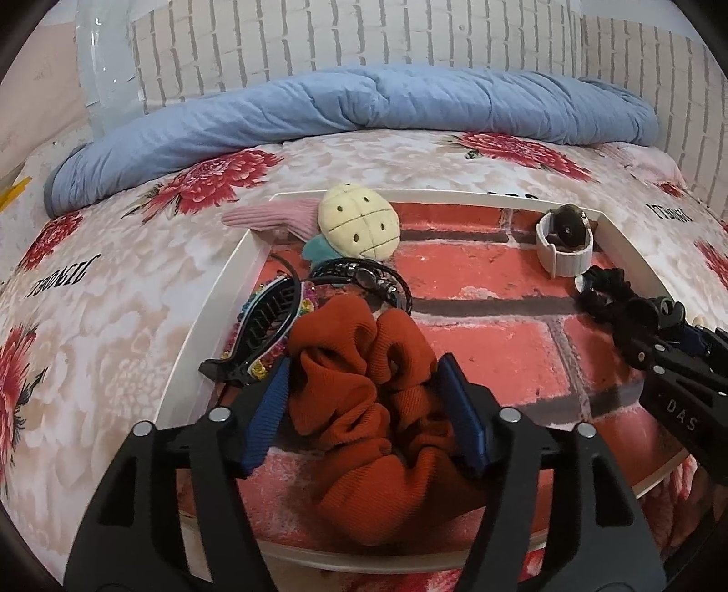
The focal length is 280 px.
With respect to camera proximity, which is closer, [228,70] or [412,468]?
[412,468]

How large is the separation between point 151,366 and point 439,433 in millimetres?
170

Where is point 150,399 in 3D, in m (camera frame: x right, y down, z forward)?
(-0.125, 0.064, 0.120)

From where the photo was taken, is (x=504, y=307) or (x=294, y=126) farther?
(x=294, y=126)

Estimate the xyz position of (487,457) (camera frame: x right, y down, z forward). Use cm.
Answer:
(3.3, 4.5, 6.0)

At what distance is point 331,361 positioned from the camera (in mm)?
102

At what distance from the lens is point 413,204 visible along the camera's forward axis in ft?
0.739

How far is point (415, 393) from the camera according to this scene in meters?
0.103

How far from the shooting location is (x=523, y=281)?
0.182 meters

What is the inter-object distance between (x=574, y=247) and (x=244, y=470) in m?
0.271

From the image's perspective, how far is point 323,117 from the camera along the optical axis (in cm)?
48.1

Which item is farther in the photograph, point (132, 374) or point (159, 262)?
point (159, 262)

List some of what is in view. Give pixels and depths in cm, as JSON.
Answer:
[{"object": "rust scrunchie", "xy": [364, 410], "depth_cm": 9.7}]

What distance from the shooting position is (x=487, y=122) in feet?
1.630

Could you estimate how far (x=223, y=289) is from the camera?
15.0cm

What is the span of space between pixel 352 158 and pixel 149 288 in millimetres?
314

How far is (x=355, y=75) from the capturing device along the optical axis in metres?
0.481

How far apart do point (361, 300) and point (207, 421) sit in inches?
2.90
